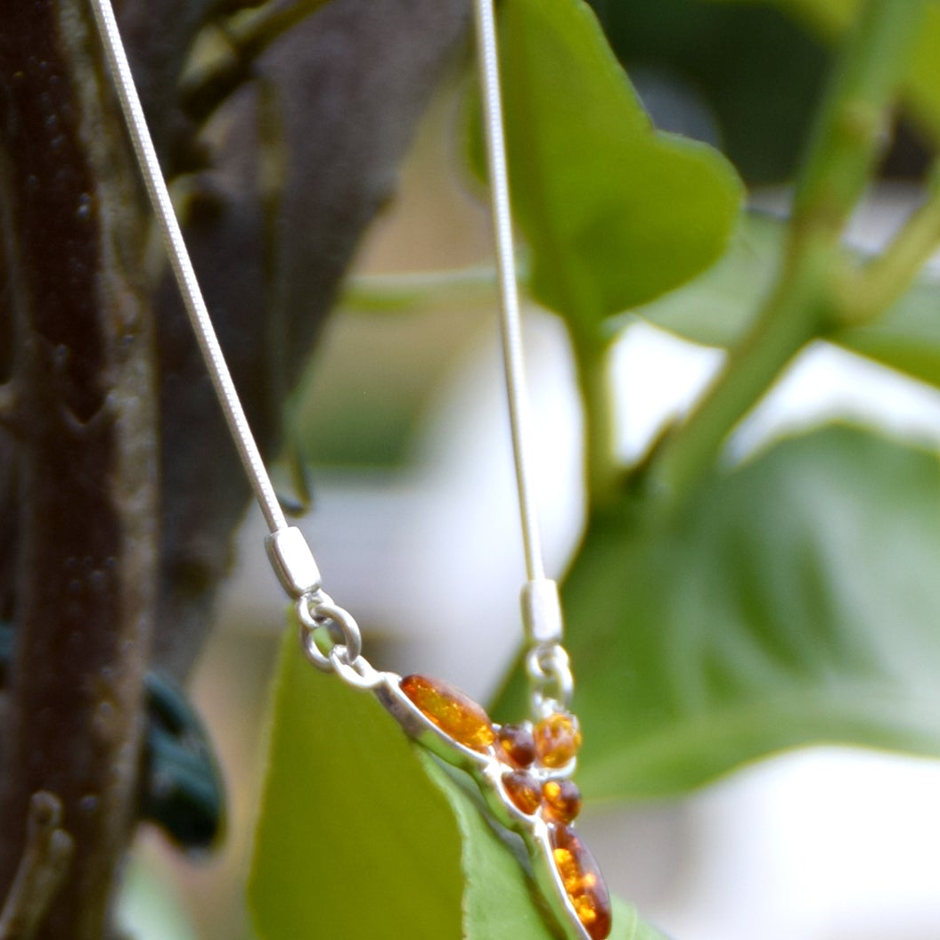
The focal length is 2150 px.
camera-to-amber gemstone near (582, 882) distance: 6 inches
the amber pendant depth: 7 inches
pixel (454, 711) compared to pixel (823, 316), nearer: Pixel (454, 711)
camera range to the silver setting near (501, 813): 7 inches
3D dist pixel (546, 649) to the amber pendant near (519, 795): 1 inch
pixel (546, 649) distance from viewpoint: 8 inches
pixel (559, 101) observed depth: 7 inches
